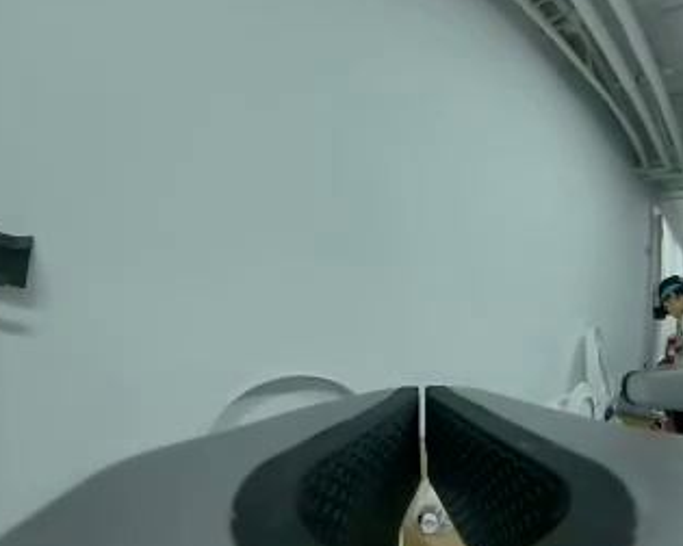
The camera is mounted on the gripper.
Estimate the real-world distance between the point at (x=371, y=148) and the point at (x=590, y=191). Tell me briefly.
Answer: approx 62.9 in
Camera-to-point at (x=295, y=107) range? Tell me briefly.
Answer: Roughly 28.5 in.
From the camera, how far is the point at (x=623, y=347)? Tell me briefly.
Answer: That's 79.5 in.
